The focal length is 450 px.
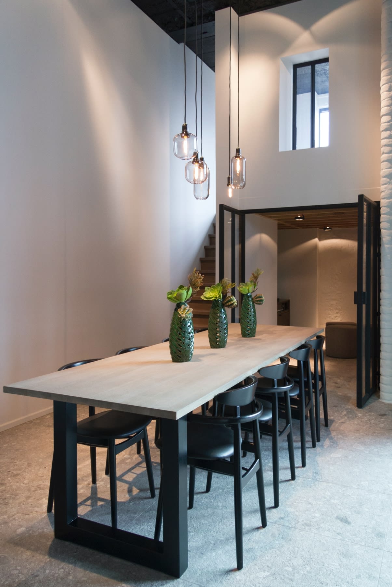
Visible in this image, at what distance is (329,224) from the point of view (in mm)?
8957

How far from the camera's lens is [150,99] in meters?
6.18

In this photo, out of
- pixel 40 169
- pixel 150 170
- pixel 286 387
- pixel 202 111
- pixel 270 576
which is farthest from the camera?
pixel 202 111

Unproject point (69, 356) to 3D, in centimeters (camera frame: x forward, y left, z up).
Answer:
(476, 133, -66)

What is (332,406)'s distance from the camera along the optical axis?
4.65 metres

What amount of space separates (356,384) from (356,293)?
989 mm

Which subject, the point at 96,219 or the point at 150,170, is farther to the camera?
the point at 150,170

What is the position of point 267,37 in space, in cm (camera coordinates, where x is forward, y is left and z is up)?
(575, -91, 328)

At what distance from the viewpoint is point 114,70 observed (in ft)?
17.7

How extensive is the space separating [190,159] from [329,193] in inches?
104

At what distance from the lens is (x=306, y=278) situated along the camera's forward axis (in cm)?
1027

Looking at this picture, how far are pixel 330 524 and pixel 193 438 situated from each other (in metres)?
0.89

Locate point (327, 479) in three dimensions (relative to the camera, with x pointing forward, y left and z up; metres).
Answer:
(3.01, -0.87, -1.23)

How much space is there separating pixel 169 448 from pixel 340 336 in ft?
18.7

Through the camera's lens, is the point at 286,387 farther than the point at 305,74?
No

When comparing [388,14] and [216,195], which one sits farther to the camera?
[216,195]

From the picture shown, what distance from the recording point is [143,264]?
6.09 meters

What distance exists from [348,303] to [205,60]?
5.89 meters

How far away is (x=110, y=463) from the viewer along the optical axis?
239 cm

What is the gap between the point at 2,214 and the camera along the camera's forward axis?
391 centimetres

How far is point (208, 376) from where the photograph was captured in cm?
243

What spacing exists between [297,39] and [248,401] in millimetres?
5070

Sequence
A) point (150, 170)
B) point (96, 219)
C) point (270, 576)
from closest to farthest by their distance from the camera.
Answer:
point (270, 576) < point (96, 219) < point (150, 170)
